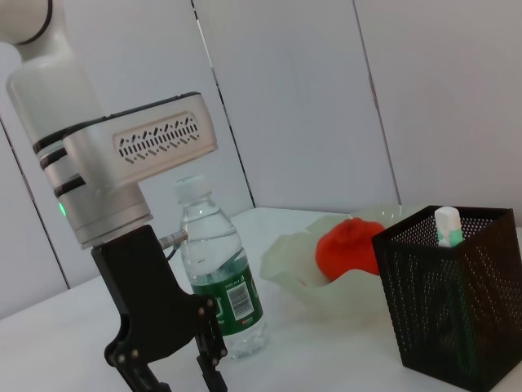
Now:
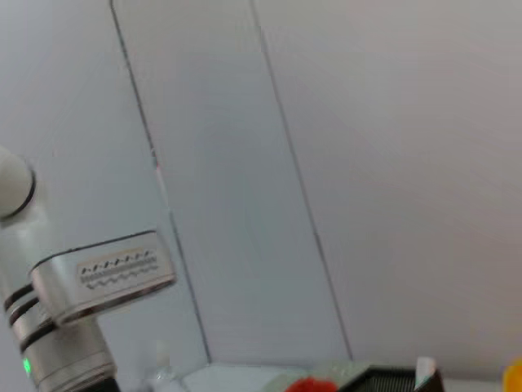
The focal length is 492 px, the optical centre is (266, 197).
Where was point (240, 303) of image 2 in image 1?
[285, 147]
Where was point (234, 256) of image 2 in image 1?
[280, 98]
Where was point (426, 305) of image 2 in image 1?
[493, 147]
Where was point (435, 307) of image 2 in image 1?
[503, 149]
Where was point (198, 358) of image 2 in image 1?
[244, 201]
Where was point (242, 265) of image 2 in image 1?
[288, 107]
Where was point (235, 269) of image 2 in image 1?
[281, 111]
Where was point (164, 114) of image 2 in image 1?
out of view
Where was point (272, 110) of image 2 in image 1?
out of view
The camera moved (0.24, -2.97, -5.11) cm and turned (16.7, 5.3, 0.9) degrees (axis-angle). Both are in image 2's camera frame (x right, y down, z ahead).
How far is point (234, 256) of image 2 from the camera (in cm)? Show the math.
Match in image 1: (280, 98)
Lens distortion: small
Corrected for the turn = (280, 98) rotated by (-16.7, -5.3, -0.9) degrees = (234, 243)
Parallax in y = 243 − 256 = -13 px
Pixels from centre = 243 − 197 = 46 px
Depth = (focal length × move down − pixels from centre × move ahead) / parallax = (492 × (-2.97) − 46 × (-5.11)) / (-13) = (-1461.24 − (-235.06)) / (-13) = -1226.18 / (-13) = 94.3 cm
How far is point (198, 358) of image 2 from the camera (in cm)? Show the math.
Match in image 1: (244, 201)
Lens distortion: small
Corrected for the turn = (244, 201) rotated by (-16.7, -5.3, -0.9) degrees = (197, 351)
Parallax in y = 351 − 358 = -7 px, too small to triangulate
Estimated depth ≈ 106.3 cm
